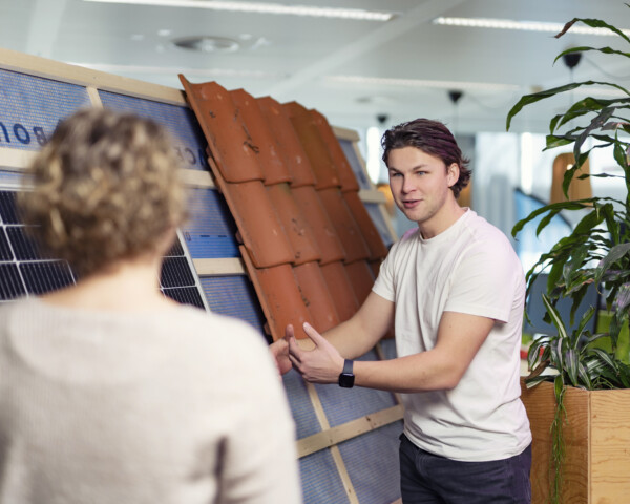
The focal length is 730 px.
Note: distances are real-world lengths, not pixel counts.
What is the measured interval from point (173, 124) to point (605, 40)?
565 cm

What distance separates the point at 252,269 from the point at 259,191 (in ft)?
0.87

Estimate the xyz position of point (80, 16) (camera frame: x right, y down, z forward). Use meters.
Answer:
(-1.86, -1.86, 5.76)

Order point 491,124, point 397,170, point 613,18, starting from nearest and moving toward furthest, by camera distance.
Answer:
1. point 397,170
2. point 613,18
3. point 491,124

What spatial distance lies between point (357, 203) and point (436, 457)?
1.23 meters

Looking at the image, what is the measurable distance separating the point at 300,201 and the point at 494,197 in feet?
33.0

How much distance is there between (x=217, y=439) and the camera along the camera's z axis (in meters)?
0.82

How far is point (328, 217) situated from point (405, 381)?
1026mm

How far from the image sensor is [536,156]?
1194cm

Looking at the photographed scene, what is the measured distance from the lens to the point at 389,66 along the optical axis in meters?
7.52

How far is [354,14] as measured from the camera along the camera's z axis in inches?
229

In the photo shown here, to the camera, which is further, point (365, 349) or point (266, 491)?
point (365, 349)

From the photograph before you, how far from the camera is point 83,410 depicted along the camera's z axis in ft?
2.65

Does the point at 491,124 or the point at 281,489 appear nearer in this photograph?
the point at 281,489

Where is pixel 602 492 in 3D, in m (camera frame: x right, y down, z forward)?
(0.85, 0.71, 2.15)

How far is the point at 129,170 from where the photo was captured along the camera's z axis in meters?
0.81

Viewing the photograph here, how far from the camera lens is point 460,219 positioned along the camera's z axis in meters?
1.90

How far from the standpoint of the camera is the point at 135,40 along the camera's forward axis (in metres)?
6.52

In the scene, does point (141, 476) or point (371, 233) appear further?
point (371, 233)

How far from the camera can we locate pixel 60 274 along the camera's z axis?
65.8 inches

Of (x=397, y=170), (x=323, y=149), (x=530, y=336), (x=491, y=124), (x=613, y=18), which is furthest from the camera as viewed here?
(x=491, y=124)

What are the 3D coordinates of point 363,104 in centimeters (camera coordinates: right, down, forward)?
(65, -197, 975)

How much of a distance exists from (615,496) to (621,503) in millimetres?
27
